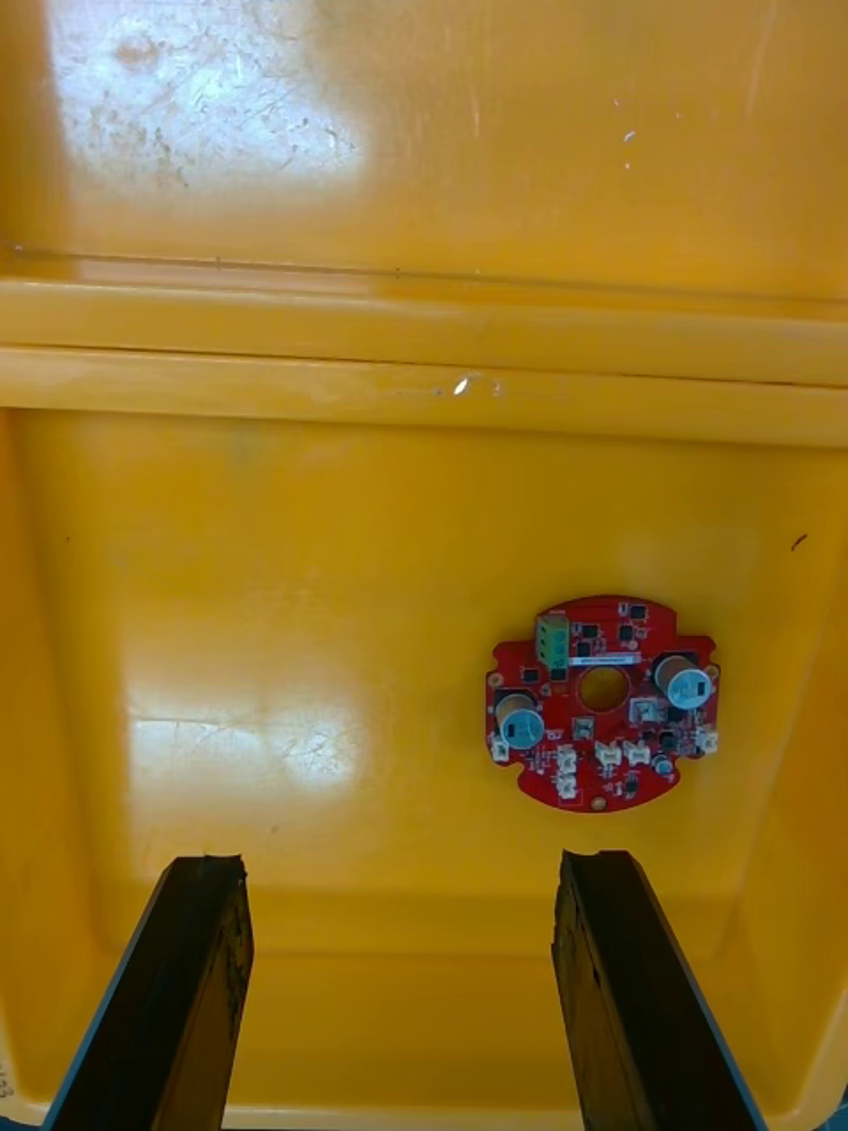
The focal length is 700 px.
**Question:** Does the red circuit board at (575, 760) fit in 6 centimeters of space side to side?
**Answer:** no

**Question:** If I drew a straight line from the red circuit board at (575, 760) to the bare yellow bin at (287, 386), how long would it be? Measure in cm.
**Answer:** Around 18.6 centimeters, point to point.

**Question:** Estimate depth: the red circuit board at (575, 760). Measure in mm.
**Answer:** 272 millimeters.

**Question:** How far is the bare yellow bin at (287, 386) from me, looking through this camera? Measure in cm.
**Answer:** The camera is 17.0 centimeters from the bare yellow bin at (287, 386).

